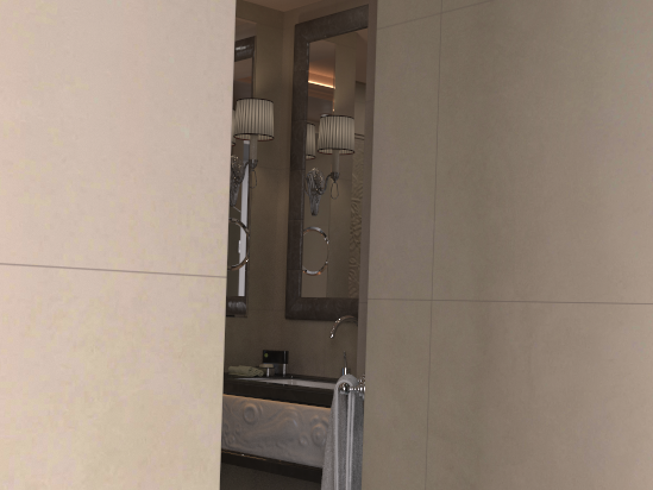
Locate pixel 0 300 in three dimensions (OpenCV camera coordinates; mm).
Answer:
(-317, 54, 1026)

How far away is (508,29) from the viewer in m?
2.22

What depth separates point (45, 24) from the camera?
1069mm

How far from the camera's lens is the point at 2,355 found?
1025 millimetres

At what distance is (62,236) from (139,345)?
0.15m

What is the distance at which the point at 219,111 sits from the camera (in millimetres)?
1209

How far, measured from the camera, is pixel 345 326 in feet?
14.6

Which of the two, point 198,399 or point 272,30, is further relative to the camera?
point 272,30

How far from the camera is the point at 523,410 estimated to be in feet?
6.93

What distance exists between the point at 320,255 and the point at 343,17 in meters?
1.01

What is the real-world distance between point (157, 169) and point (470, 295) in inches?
47.6

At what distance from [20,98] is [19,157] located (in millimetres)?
58

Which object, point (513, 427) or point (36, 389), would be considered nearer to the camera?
point (36, 389)

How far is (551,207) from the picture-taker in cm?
210

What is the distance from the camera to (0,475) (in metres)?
1.02

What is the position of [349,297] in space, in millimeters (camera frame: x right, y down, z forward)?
(95, 222, 4407)

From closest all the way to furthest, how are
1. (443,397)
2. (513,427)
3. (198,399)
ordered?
(198,399), (513,427), (443,397)

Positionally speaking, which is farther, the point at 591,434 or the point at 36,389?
the point at 591,434

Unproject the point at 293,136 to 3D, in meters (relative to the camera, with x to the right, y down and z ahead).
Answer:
(-0.15, -0.48, 4.72)

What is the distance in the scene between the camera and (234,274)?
465cm

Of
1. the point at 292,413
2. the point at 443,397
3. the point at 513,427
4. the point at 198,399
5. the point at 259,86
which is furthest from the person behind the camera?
the point at 259,86

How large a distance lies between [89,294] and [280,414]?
2.89 metres

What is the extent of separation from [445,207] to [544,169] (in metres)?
0.27
